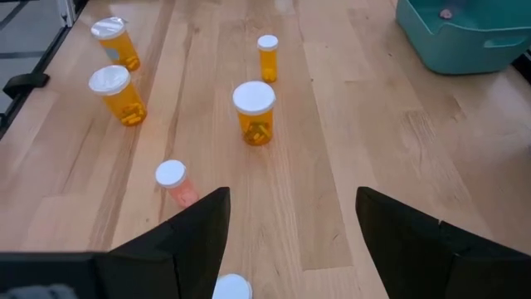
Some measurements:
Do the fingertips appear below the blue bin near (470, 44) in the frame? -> Yes.
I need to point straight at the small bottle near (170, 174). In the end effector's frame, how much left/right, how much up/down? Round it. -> It's 10 cm to the left and 5 cm down.
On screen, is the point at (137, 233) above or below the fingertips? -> In the photo, the point at (137, 233) is below the fingertips.
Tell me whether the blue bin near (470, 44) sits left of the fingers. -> no
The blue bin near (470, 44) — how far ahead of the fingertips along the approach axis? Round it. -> 26 cm ahead.
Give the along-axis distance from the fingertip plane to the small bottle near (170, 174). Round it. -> That'd be 12 cm.
